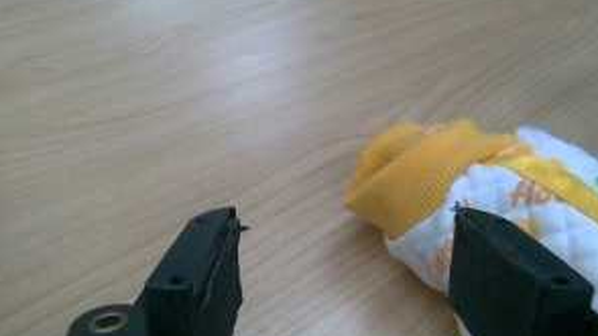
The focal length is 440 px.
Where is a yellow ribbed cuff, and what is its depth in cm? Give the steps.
Position in the image: (413, 159)
Edges: (359, 215), (466, 120)
Apparent size = √((466 - 359)² + (215 - 120)²) = 143 px
Real size ≈ 5.7 cm
Distance from the camera = focal length × real size / apparent size = 440 × 5.7 / 143 = 17.5 cm
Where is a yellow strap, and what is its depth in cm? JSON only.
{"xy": [542, 170], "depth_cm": 15.9}
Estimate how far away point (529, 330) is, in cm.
7.2
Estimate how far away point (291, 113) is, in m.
0.265
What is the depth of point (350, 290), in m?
0.197
